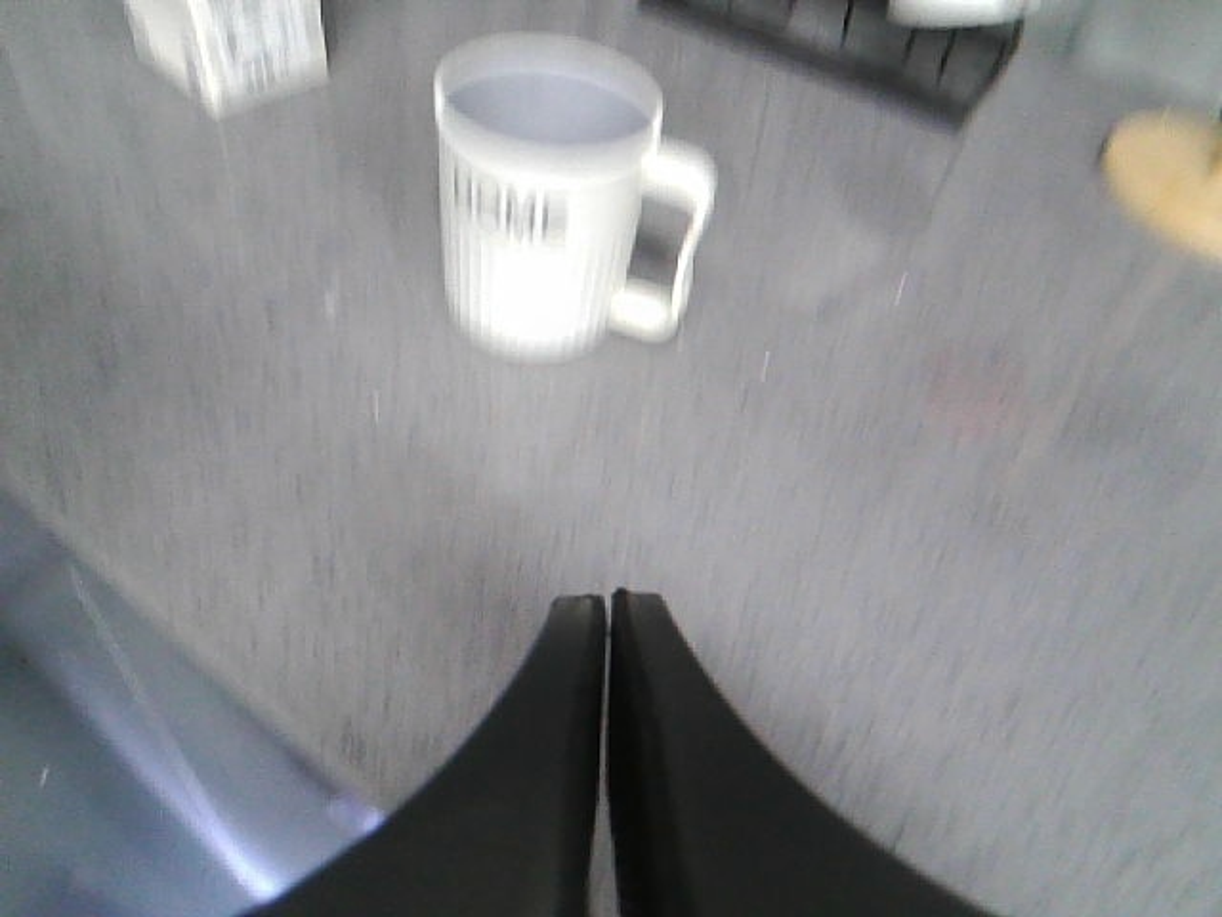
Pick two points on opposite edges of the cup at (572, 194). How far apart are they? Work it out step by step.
Physical span ≈ 10.2 cm
Edges: (439, 201), (712, 187)
Span in pixels = √((712 − 439)² + (201 − 187)²) = 273 px
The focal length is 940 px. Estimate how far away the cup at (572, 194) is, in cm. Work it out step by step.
Depth = focal length × physical span / span in pixels = 940 × 10.2 / 273 = 35.1 cm
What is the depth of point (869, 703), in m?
0.306
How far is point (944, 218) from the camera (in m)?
0.492
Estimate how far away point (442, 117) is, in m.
0.337
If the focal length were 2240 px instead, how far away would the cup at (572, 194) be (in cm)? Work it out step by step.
Depth = focal length × physical span / span in pixels = 2240 × 10.2 / 273 = 83.7 cm
